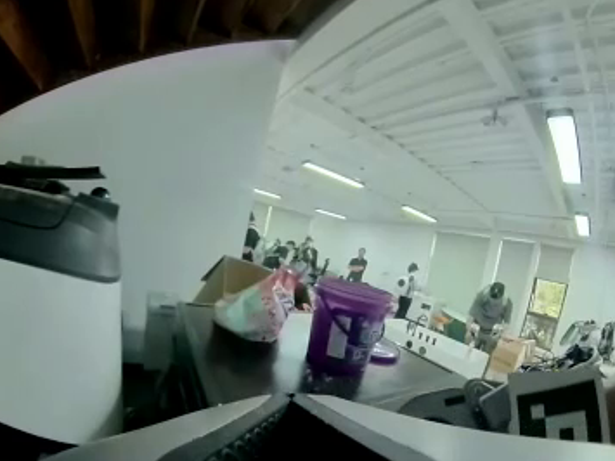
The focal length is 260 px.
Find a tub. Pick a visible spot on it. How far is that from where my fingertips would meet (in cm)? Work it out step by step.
Where the fingertips would meet: pixel (303, 385), depth ≈ 11.0 cm
Tub: pixel (347, 326), depth ≈ 48.0 cm
Forward = object depth − fingertip depth = 48.0 − 11.0 = 37.0 cm
Right of the fingertips ≈ 10.8 cm
Down from the fingertips ≈ 6.4 cm
Straight-line distance = √(forward² + right² + down²) = √(37.0² + 10.8² + 6.4²) = 39.1 cm
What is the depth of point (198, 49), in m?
1.294
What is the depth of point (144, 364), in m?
1.100
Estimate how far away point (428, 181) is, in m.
3.740
